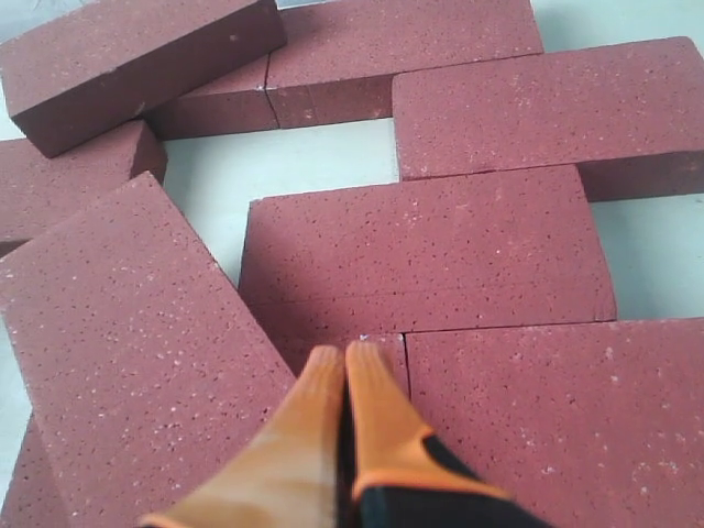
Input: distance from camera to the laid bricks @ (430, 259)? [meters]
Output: 0.354 meters
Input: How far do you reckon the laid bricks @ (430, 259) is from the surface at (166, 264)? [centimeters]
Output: 16.5 centimeters
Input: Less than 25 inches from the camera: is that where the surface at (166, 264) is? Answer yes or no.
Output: yes
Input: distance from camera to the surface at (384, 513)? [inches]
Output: 2.4 inches
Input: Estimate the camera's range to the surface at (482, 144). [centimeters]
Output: 40.0 centimeters
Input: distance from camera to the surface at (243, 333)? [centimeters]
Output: 28.9 centimeters
